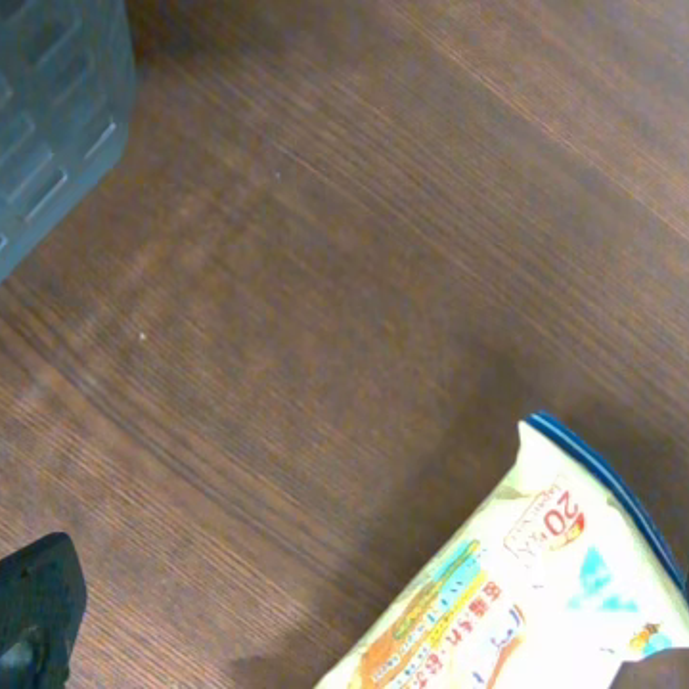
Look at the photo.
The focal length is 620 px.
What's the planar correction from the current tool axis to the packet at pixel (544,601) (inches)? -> 2.6 to the right, then 5.7 down
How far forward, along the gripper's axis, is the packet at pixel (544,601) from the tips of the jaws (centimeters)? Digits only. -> 12.1
